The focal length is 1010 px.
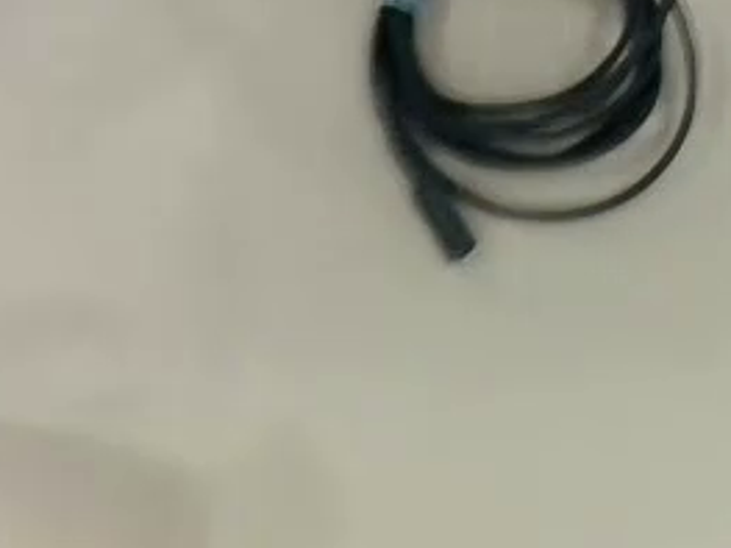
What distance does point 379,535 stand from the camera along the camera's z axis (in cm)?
38.7

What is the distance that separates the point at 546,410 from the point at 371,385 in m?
0.070

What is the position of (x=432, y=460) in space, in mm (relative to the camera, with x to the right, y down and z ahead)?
(26, 73, 390)

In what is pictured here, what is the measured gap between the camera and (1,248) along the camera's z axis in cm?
42.7

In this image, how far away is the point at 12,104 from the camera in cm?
44.0

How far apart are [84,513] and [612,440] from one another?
0.218m

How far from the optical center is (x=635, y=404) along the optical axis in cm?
38.6

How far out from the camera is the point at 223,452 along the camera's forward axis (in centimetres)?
40.0

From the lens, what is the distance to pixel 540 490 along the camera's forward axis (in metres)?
0.384

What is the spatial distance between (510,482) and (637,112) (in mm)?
158

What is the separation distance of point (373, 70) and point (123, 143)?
0.370 feet

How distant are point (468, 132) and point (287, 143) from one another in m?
0.076

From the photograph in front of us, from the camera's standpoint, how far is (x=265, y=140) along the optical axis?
422mm

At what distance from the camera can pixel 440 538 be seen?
38.4 cm

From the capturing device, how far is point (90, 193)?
0.427 meters

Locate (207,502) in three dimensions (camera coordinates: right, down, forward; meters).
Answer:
(-0.065, 0.091, 0.396)

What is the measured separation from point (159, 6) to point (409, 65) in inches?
4.78

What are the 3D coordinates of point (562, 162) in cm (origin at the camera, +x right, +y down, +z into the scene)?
(7.9, -4.5, 40.0)
